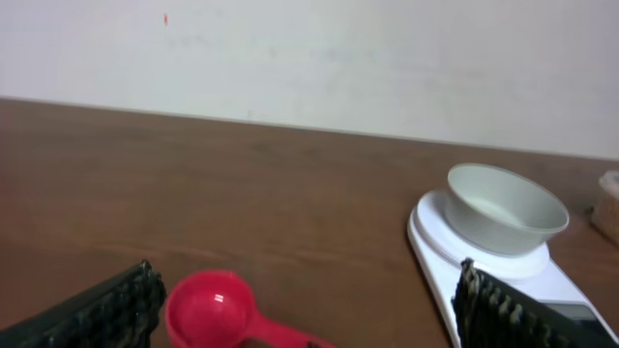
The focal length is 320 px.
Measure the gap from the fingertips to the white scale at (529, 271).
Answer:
32.2 cm.
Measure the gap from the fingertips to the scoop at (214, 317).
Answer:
18.2 cm.
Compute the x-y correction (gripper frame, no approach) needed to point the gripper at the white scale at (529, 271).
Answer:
Right by 22.3 cm, then down by 15.7 cm.
